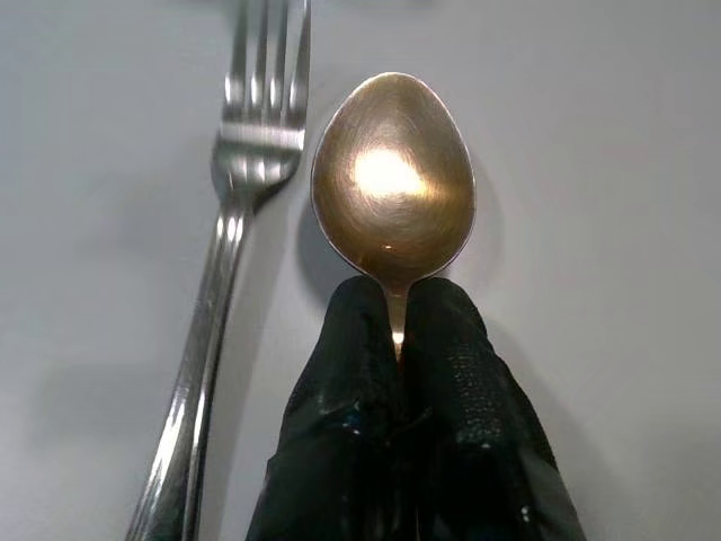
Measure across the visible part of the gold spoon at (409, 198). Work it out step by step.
Physical size ≈ 4.2 cm
Edges: (333, 246), (470, 161)
Size in the image = √((470 - 333)² + (246 - 161)²) = 161 px
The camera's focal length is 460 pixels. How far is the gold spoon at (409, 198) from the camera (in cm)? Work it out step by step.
Distance from the camera = focal length · physical size / size in the image = 460 · 4.2 / 161 = 12.0 cm
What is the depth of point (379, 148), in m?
0.11
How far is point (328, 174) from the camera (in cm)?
11.1
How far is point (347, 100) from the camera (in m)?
0.12
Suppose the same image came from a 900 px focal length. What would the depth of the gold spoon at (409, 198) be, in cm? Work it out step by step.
Distance from the camera = focal length · physical size / size in the image = 900 · 4.2 / 161 = 23.5 cm
